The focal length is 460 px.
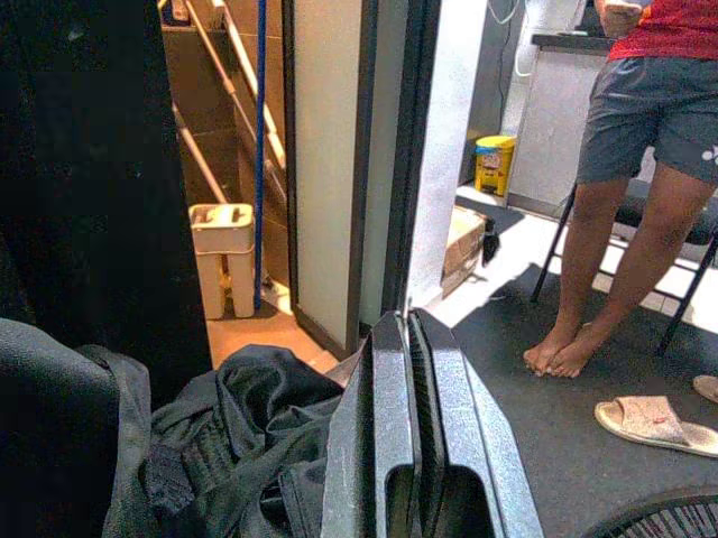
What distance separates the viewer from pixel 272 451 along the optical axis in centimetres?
32.3

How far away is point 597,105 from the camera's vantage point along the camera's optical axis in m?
1.113

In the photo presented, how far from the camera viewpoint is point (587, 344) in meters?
1.231

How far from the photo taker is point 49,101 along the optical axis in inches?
11.39

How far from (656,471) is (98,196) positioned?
1.187 metres

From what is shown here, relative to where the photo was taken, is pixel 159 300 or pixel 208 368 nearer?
pixel 159 300

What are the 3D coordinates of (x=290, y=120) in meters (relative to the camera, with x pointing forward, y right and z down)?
(1.079, -0.161, -0.347)

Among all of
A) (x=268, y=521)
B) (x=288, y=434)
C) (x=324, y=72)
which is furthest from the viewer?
(x=324, y=72)

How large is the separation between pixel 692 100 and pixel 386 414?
1.223 meters

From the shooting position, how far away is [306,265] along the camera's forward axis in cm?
121.3

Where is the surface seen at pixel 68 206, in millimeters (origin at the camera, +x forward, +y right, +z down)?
(317, -204, -41)

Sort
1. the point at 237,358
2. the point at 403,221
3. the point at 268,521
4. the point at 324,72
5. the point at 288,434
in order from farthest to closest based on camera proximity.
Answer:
the point at 403,221 → the point at 324,72 → the point at 237,358 → the point at 288,434 → the point at 268,521

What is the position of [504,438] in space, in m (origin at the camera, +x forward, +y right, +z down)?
(0.073, 0.024, 0.028)

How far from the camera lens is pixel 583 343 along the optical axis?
48.59 inches

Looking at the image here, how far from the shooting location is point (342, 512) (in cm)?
6.3

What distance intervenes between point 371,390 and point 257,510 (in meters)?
0.251

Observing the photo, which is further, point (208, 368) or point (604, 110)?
point (604, 110)

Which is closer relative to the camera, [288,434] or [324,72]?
[288,434]

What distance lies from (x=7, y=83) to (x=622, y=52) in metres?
1.207

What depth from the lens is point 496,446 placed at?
71mm

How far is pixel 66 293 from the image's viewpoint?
0.336m

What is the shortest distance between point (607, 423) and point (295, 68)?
111.0 centimetres

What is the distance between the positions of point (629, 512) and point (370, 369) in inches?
14.61
